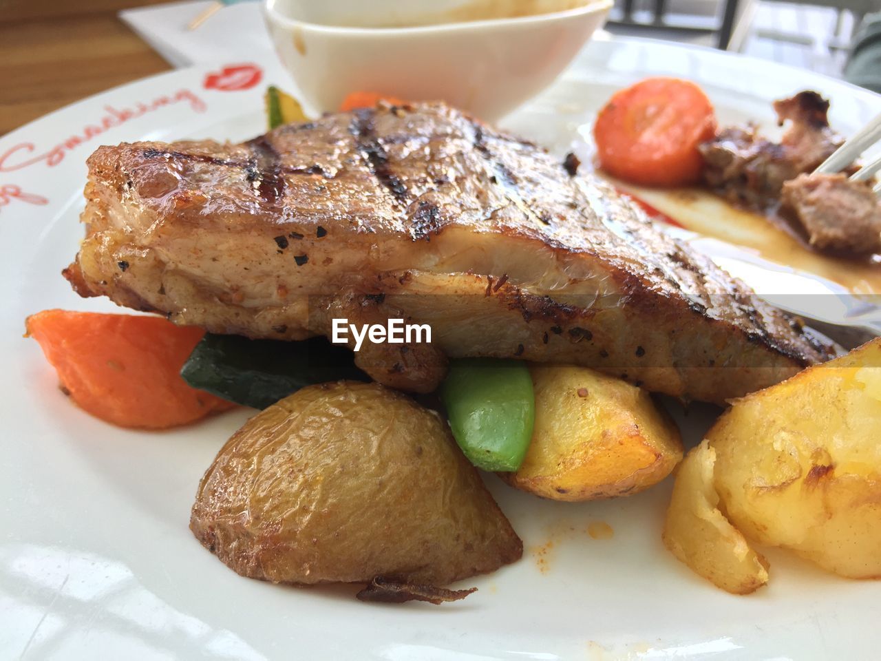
- nearer the camera? the piece of torn meat at (767, 159) or the golden roasted potato at (349, 496)
Options: the golden roasted potato | the piece of torn meat
- the golden roasted potato
- Depth of the grilled meat fillet at (425, 251) from the viewer?
Options: 7.2 in | 14.8 in
- 7.2 in
- Can you estimate how wide the green bell pepper piece at (491, 411) actually is?
- 0.6 in
- Please report the distance between the lens and the orange carrot round at (124, 365).
Options: 12.9 in | 7.9 in | 4.8 in
- 7.9 in
